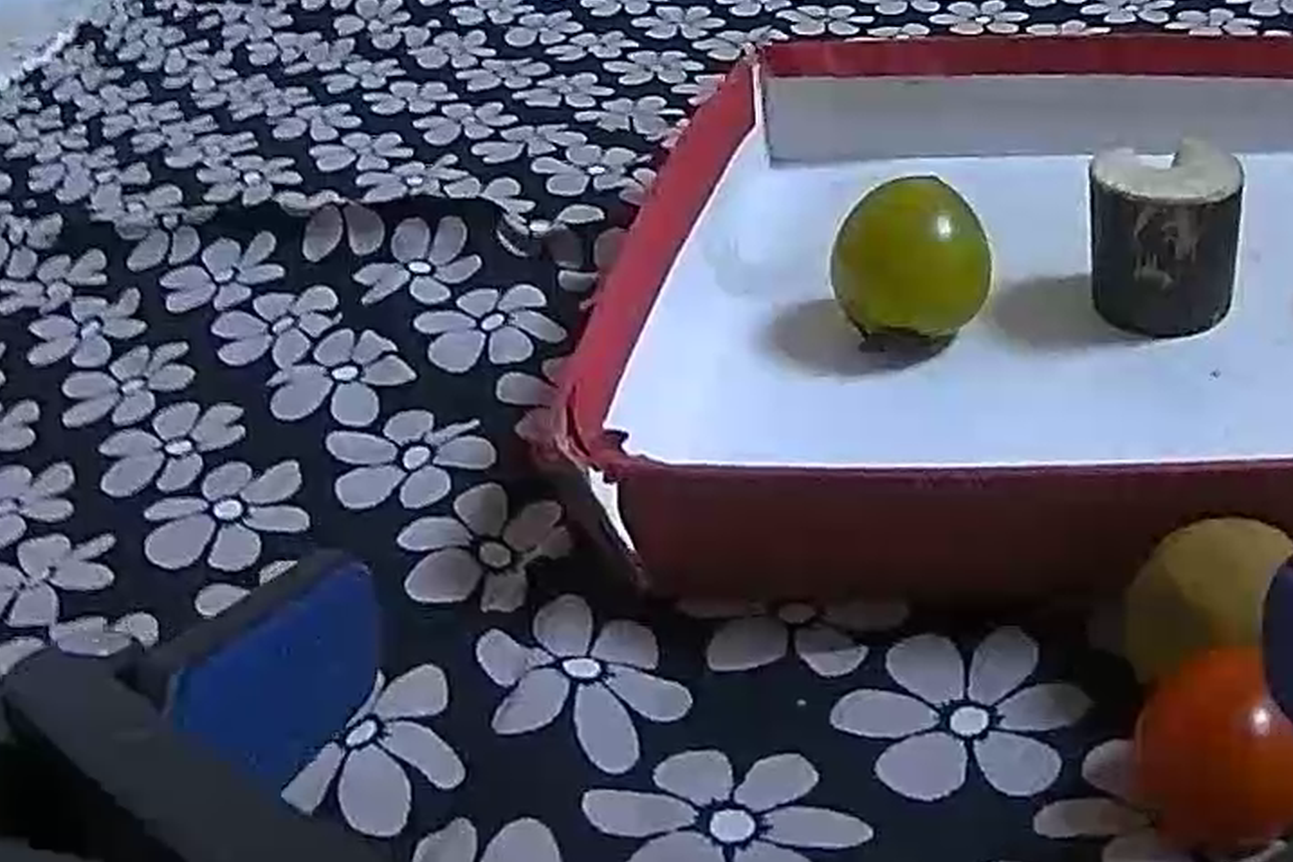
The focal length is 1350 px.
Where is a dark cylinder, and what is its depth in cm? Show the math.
Pixel: (1160, 222)
Opposite edges: (1165, 159), (1165, 336)
Apparent size = 336 - 159 = 177 px
Actual size ≈ 3.8 cm
Depth = focal length × actual size / apparent size = 1350 × 3.8 / 177 = 29.0 cm
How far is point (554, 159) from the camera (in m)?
0.41
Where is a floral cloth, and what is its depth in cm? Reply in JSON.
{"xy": [238, 287], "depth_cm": 33.9}
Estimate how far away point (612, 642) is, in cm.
20.9
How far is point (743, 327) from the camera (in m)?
0.30
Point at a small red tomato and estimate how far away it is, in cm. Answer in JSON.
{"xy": [1230, 776], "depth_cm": 15.6}
